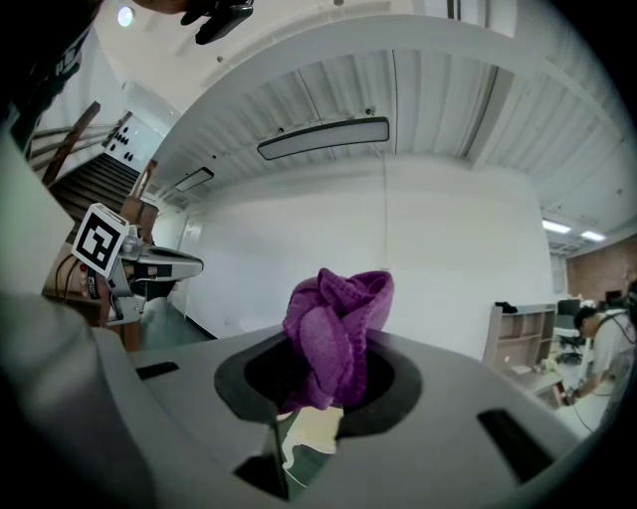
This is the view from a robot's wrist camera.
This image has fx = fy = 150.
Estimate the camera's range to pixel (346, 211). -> around 1.45 m
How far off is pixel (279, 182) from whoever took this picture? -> around 1.91 m
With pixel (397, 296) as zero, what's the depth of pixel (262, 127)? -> around 0.22 m
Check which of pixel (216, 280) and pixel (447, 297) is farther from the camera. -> pixel (216, 280)
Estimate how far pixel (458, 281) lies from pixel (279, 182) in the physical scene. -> around 2.26 m
